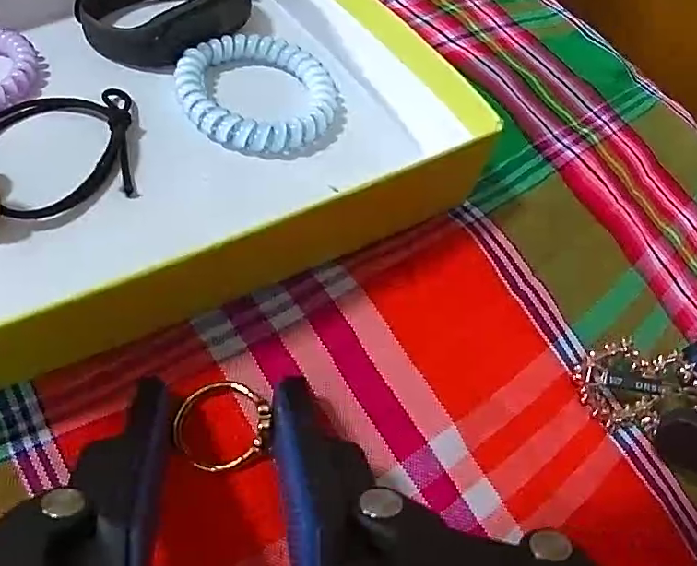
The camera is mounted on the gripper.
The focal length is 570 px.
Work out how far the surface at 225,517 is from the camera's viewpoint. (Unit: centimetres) Maybe 11.2 cm.
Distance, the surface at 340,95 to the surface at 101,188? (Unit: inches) About 3.4 in apart.
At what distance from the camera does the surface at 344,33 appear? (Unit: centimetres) It's roughly 18.7 cm from the lens.
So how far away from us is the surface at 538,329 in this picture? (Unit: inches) Looks like 6.2 in.
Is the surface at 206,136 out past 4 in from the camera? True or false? True
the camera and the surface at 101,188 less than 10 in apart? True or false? True
